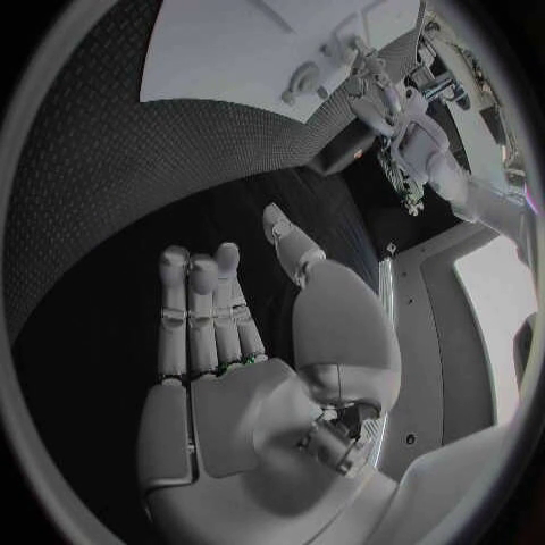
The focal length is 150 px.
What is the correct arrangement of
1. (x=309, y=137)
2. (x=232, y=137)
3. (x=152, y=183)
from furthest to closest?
(x=309, y=137) → (x=232, y=137) → (x=152, y=183)

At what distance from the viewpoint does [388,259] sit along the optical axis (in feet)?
8.153

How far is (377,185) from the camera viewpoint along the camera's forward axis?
5.972 feet

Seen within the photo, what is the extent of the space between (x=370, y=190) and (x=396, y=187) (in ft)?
2.790

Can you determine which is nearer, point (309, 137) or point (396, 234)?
point (309, 137)

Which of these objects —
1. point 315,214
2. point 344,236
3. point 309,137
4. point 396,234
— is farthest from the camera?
point 396,234

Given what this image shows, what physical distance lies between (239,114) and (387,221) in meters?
2.818

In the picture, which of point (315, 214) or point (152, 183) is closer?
point (152, 183)

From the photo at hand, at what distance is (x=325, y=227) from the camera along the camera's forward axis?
55.70 inches

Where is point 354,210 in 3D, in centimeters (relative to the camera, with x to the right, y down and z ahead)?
(129.1, -72.4, 201.4)

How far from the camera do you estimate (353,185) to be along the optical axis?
6.613 feet

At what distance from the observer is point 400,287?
2167mm

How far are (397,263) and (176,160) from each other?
3385mm

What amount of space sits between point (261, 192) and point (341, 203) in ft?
4.223

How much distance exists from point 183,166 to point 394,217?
287.3 cm

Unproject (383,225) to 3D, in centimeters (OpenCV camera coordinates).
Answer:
(196.0, -62.8, 214.8)

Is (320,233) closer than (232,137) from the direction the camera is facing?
No

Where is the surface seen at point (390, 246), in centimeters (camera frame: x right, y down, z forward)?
(226.3, -36.5, 231.8)

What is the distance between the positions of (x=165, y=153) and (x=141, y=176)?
0.041m

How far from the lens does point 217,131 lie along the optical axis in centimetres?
18.8

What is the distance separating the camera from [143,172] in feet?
0.484

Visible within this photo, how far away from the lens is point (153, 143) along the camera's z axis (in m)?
0.129

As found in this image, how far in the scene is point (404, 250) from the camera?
219.2 cm
